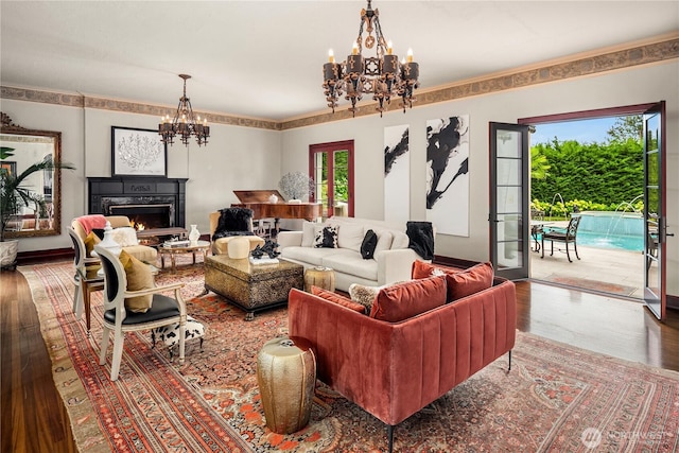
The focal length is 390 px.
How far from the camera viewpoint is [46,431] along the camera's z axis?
2.14 meters

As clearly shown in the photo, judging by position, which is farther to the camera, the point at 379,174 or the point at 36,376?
the point at 379,174

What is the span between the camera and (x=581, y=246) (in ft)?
28.6

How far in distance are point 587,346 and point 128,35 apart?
17.8ft

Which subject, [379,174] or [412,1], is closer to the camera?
[412,1]

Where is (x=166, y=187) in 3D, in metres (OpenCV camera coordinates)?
(-3.57, -0.81, 8.12)

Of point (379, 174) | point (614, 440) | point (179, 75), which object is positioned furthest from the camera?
point (379, 174)

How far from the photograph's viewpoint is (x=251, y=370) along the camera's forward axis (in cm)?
286

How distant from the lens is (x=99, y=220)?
19.3 ft

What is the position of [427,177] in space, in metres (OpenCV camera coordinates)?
(1.49, -0.83, 6.73)

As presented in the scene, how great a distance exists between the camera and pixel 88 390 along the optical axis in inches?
101

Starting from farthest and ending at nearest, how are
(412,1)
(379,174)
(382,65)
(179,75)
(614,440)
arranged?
(379,174) > (179,75) > (412,1) > (382,65) > (614,440)

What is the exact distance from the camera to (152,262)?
5.66m

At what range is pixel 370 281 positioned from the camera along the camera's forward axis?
4.36 m

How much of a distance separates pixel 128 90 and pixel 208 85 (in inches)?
61.7

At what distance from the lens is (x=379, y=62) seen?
2.75 meters

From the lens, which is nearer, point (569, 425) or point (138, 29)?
point (569, 425)

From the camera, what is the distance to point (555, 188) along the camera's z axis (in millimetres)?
10570

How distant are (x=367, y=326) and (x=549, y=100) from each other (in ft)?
15.4

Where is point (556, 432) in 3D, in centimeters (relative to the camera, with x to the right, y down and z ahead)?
(119, 113, 217)

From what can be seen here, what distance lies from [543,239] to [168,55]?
21.9 ft

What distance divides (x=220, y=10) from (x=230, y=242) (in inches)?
93.2

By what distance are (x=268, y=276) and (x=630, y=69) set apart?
4699 millimetres
